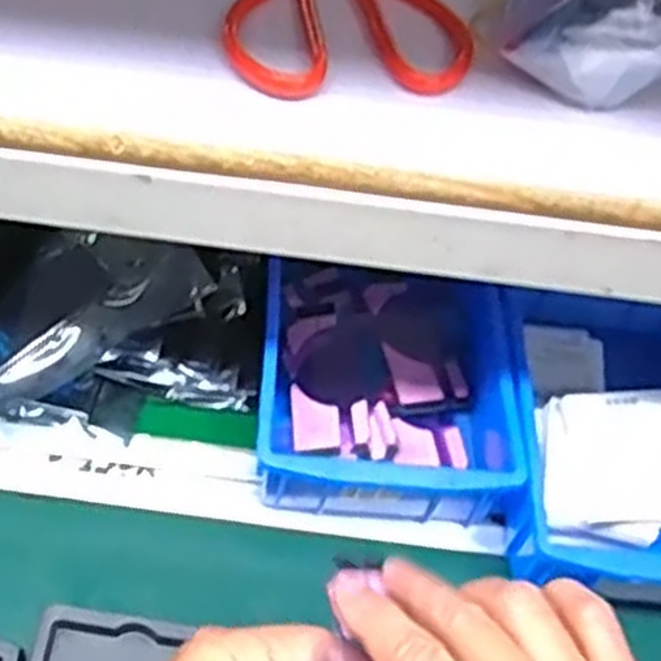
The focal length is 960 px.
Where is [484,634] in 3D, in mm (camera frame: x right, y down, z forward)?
(50, 101, 332)

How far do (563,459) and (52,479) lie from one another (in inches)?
10.76

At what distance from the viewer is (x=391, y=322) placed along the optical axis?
1.903ft

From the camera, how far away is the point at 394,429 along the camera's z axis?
539 mm

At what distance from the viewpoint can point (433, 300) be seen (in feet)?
1.995

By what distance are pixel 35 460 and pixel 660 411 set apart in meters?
0.334

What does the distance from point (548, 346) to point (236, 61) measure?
0.287 metres

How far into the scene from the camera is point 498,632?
1.093 feet

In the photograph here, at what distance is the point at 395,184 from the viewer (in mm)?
367

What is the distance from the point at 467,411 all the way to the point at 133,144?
27.8 centimetres

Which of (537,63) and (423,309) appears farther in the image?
(423,309)

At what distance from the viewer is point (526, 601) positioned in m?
0.341

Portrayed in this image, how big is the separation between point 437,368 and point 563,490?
10.0 centimetres

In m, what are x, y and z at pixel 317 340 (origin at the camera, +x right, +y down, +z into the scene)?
(-0.008, 0.006, 0.574)

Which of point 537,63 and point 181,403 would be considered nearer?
point 537,63

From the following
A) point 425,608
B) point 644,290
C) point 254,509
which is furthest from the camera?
point 254,509

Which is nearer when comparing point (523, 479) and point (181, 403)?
point (523, 479)

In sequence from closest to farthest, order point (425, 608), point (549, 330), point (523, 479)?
point (425, 608) < point (523, 479) < point (549, 330)

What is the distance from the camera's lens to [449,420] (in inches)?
21.96

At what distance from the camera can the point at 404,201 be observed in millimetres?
371

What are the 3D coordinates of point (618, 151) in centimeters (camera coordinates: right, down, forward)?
(11.5, -7.2, 39.4)

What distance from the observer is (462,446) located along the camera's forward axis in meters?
0.548
